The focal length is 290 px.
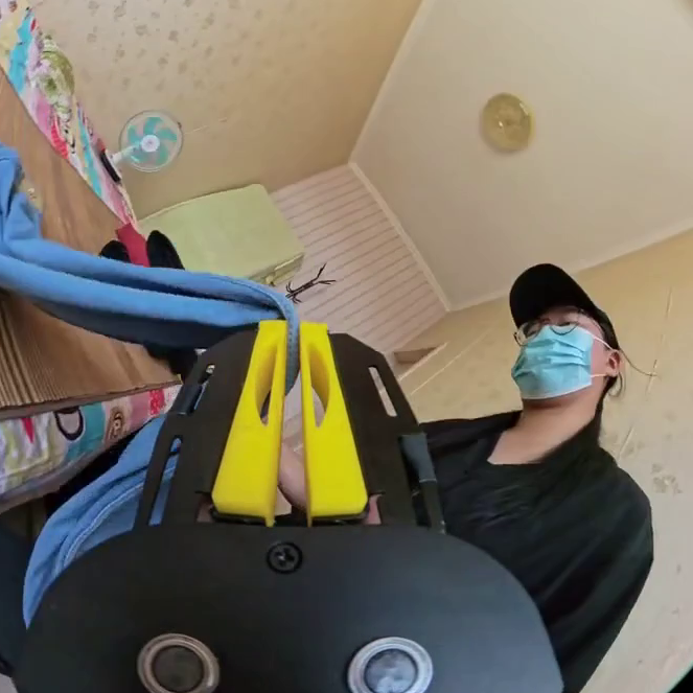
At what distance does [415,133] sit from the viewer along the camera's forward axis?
2.451 m

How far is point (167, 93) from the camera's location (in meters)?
1.144

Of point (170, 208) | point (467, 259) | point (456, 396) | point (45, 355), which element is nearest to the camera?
point (45, 355)

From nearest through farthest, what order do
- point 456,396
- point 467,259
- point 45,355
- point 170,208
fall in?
point 45,355 → point 456,396 → point 170,208 → point 467,259

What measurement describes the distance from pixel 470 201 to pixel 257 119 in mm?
2042

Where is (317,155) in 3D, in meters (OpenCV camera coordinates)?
(-0.263, -2.118, 2.865)

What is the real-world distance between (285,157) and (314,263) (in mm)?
1197

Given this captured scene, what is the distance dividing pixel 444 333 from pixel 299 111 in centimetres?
247.6

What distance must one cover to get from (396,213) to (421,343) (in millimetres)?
1677

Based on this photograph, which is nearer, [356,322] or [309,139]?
[309,139]

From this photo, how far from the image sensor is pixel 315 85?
5.977 feet

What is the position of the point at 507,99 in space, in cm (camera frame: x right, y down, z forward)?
(129.1, -176.6, 156.5)

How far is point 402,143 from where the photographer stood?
2650 millimetres

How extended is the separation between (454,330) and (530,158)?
168.7cm

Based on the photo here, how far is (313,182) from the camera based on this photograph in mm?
3230

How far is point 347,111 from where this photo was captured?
2380mm

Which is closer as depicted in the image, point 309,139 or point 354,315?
point 309,139

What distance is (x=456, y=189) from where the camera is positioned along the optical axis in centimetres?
256.3

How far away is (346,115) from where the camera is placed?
95.51 inches

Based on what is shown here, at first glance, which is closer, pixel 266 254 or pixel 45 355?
pixel 45 355

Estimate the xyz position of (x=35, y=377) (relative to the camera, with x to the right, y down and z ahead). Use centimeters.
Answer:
(-41.6, 5.2, 25.4)

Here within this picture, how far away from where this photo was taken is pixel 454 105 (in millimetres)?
1938

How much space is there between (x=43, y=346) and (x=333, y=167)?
3796 mm
